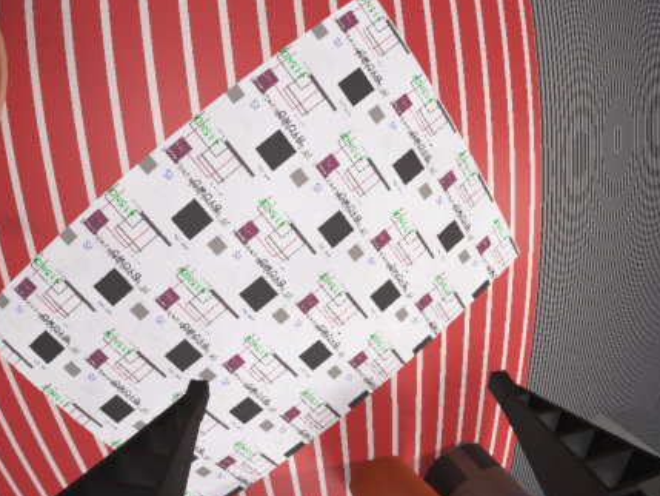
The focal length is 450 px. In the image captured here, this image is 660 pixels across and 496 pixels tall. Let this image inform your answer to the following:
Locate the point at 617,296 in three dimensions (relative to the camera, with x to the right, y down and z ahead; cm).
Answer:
(126.9, 23.6, 172.7)

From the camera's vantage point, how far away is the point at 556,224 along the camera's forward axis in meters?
1.446

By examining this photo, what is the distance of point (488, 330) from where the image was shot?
326 mm

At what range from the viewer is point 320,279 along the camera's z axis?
264 mm

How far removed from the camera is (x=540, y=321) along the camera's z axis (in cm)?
155.5

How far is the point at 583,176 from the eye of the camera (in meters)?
1.442

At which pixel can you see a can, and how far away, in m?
[482, 490], 0.301 m

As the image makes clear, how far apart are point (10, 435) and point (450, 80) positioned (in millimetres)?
357

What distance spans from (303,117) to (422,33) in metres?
0.090

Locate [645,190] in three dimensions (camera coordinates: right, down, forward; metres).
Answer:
(1.361, -0.216, 1.620)

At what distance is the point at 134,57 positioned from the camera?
0.195 meters

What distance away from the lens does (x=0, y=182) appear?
0.613ft

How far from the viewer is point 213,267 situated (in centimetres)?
24.0

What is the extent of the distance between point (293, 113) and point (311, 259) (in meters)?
0.082
